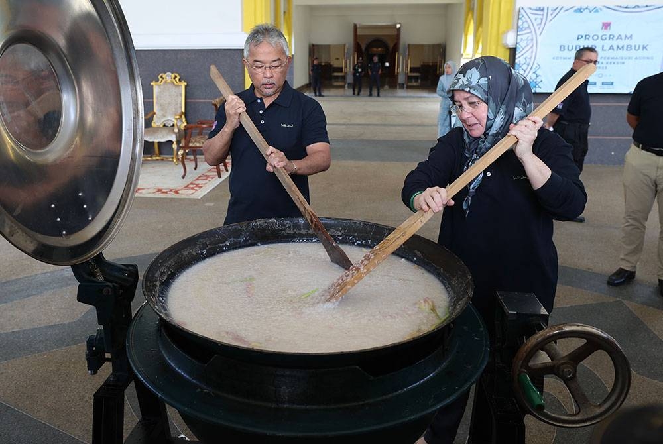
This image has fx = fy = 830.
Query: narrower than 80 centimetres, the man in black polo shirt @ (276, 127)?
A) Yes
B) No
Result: A) Yes
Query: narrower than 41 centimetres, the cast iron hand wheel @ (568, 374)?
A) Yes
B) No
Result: A) Yes
